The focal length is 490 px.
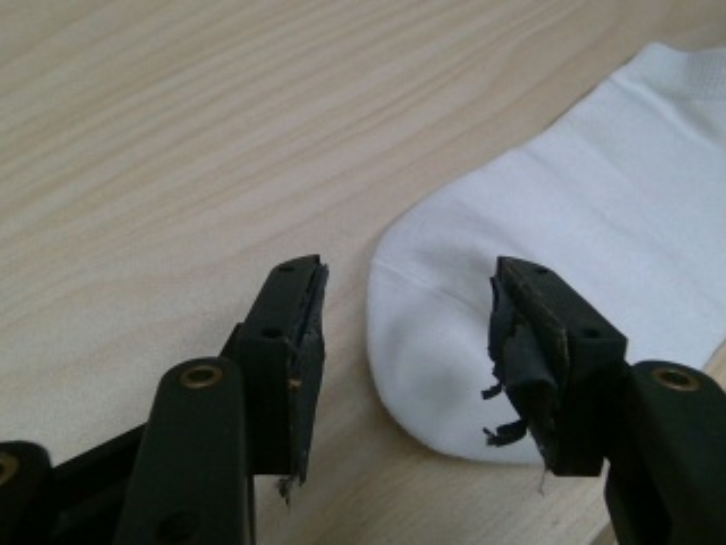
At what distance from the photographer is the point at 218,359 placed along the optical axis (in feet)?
0.241

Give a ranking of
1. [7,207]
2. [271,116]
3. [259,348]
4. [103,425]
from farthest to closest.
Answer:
[271,116]
[7,207]
[103,425]
[259,348]

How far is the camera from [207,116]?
154 millimetres

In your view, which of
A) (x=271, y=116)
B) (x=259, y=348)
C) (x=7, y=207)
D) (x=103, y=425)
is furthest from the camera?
(x=271, y=116)

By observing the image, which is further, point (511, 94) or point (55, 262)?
point (511, 94)

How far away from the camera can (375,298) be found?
133 millimetres

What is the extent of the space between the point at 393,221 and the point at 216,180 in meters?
0.053

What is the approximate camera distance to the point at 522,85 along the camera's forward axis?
0.574 feet

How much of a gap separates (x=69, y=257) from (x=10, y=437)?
45 mm

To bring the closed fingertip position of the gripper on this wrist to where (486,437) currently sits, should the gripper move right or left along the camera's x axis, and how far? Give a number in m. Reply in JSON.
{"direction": "right", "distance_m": 0.019}

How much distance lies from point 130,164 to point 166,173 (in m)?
0.011

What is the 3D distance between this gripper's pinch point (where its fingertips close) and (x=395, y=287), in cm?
2.2

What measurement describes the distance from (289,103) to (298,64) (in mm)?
18

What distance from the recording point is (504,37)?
186mm

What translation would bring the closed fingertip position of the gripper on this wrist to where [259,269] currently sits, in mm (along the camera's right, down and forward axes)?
(-38, -8, 20)

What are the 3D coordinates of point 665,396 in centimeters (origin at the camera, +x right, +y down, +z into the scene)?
(4.0, 1.6, 6.4)

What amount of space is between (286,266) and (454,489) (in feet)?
0.212

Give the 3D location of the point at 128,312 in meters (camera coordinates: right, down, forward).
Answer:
(-0.059, 0.010, 0.124)

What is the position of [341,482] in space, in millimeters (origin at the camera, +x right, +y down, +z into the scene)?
(-5, 48, 112)

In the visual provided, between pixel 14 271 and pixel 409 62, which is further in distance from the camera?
pixel 409 62

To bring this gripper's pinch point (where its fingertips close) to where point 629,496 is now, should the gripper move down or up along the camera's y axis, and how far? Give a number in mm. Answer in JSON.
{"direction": "down", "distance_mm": 23}

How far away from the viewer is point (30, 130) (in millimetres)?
145

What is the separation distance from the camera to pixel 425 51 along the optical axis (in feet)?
0.582

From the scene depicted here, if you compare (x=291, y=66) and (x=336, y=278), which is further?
(x=291, y=66)

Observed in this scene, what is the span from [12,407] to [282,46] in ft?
0.442

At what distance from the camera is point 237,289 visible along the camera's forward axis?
0.426 feet

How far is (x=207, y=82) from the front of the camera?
6.32 inches
